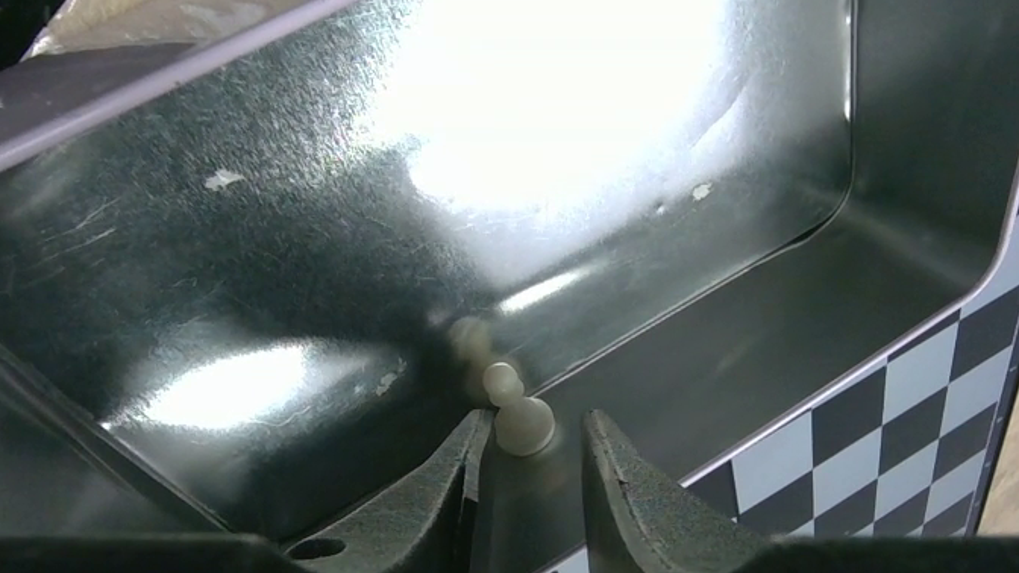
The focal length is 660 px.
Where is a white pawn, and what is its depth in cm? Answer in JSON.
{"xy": [523, 419], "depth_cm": 16.2}
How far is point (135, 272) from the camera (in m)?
0.12
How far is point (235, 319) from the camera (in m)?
0.13
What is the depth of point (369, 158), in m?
0.13
